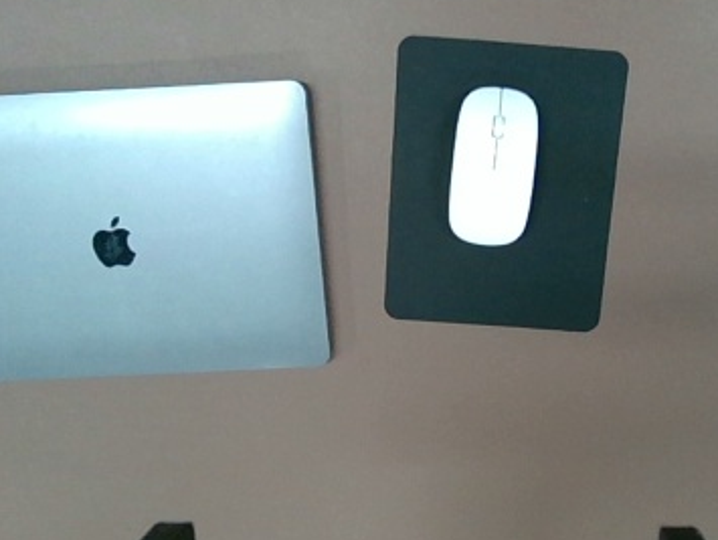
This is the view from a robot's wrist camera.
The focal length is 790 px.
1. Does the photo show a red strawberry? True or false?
false
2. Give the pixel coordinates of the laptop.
[116, 237]
